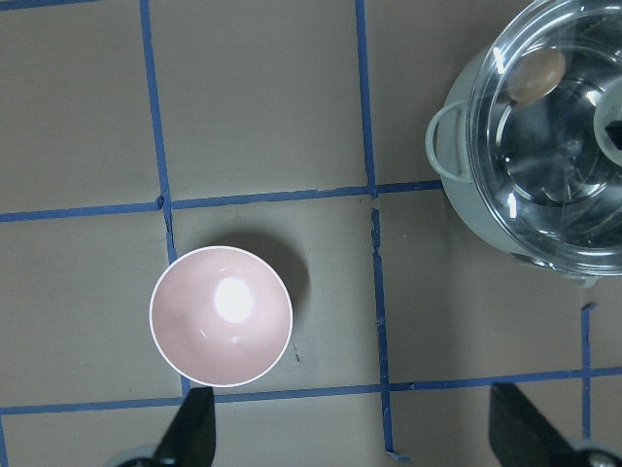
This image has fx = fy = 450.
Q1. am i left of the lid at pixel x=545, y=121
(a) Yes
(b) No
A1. a

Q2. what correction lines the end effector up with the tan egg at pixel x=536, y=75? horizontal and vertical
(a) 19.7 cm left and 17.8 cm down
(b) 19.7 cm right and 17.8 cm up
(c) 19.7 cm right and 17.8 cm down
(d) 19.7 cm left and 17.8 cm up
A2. b

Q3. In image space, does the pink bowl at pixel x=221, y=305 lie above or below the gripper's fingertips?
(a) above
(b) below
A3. a

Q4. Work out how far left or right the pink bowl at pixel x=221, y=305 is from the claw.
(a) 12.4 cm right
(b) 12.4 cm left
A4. b

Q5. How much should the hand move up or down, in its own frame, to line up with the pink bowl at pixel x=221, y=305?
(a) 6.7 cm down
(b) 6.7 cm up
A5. a

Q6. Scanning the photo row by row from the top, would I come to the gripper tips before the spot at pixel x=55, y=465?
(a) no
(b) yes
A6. b

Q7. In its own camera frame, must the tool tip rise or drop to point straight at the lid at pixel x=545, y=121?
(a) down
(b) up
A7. b

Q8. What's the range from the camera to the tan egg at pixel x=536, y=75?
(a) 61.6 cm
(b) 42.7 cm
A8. b

